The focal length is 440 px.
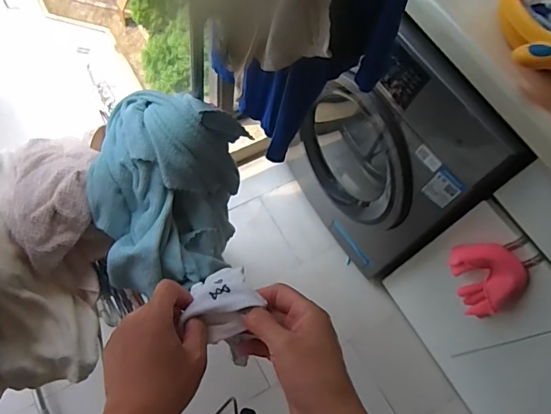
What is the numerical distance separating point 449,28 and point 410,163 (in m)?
0.30

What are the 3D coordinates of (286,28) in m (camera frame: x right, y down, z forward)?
(0.012, -0.212, 0.528)

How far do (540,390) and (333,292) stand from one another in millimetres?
630

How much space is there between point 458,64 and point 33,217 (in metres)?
0.84

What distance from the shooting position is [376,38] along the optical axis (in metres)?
0.51

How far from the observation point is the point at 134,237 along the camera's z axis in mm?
812

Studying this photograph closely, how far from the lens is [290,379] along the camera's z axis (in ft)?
1.21

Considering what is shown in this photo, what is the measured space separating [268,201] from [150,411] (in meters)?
1.33

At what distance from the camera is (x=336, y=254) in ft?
5.29

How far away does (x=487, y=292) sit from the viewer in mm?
1057

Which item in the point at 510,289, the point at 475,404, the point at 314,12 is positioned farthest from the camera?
the point at 475,404

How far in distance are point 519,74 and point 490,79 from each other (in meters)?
0.04

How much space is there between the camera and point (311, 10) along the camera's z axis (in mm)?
502

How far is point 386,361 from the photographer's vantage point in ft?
4.85

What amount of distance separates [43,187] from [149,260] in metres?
0.24

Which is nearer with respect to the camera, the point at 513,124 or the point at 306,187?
the point at 513,124

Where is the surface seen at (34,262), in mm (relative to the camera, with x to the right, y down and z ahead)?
(-439, 101, 761)

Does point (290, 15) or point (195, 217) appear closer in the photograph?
point (290, 15)

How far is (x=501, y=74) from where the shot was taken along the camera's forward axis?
843 mm

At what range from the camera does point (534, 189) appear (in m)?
0.88

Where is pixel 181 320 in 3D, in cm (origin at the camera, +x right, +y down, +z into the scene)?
(-9.3, 11.2, 42.7)

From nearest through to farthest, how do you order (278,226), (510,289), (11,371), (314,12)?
1. (314,12)
2. (11,371)
3. (510,289)
4. (278,226)

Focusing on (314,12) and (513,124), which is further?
(513,124)
